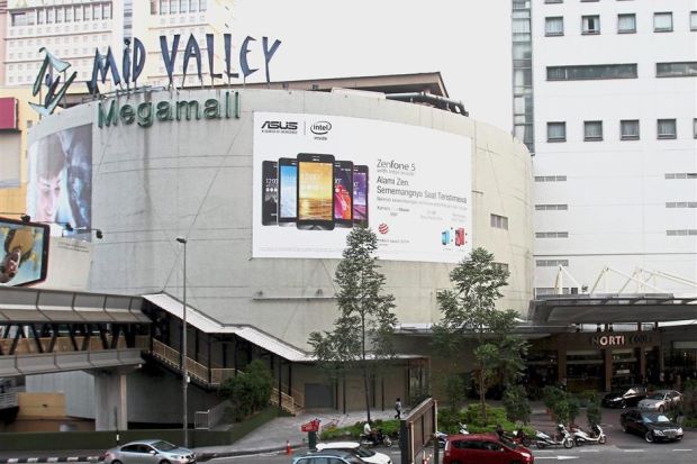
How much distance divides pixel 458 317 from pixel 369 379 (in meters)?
6.96

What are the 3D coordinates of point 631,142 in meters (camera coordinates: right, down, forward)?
(24.52, -7.80, 74.44)

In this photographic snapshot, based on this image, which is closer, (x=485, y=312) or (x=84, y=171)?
(x=485, y=312)

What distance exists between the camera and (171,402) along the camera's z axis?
186ft

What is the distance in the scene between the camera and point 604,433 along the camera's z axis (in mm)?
45625

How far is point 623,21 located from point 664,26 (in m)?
3.65

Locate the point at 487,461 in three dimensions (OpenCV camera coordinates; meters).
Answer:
(5.19, 8.57, 32.09)

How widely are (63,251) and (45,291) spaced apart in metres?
8.01

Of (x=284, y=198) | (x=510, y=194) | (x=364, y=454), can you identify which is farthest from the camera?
(x=510, y=194)

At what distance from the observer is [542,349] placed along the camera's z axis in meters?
69.8

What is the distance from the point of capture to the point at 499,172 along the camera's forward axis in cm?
6569

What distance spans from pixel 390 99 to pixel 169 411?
27357 mm

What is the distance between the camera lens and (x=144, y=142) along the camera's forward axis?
57.1 m

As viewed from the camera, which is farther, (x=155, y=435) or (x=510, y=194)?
(x=510, y=194)

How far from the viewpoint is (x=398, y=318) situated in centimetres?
5812

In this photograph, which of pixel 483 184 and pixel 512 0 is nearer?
pixel 483 184

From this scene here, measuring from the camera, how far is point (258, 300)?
55.9 m

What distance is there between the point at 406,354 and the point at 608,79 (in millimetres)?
32907

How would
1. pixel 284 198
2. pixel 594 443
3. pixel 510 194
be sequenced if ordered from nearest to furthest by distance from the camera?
pixel 594 443 → pixel 284 198 → pixel 510 194

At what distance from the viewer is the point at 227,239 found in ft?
182

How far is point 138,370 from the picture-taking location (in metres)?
56.4

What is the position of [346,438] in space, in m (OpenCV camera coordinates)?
(-0.08, 10.35, 42.94)

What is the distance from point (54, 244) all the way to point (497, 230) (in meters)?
32.4
